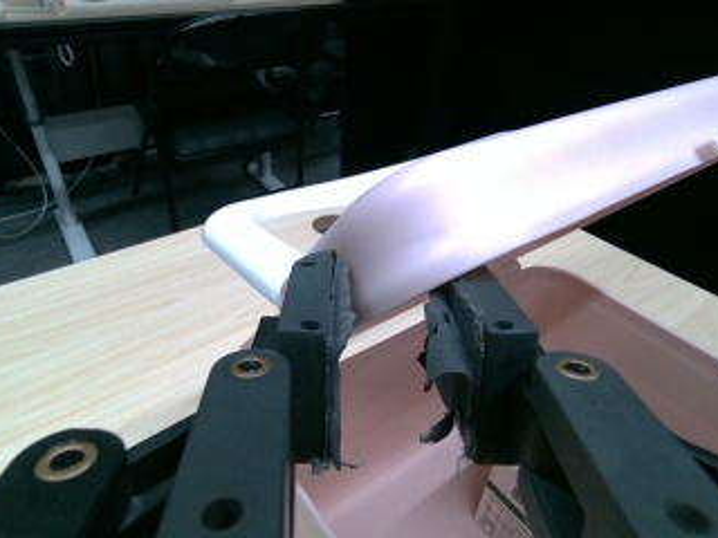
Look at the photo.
[request] What's the camera depth reading for the spot at column 37, row 158, in cm? No need to be exact.
[reply] 171 cm
[request] Depth check: is the spot at column 665, row 415 in front of the spot at column 43, row 178 from the camera's point of view? Answer yes or no.
[reply] Yes
[request] If I'm looking through this camera, how far away is the spot at column 48, row 492, in cm? No need to be exact.
[reply] 5 cm
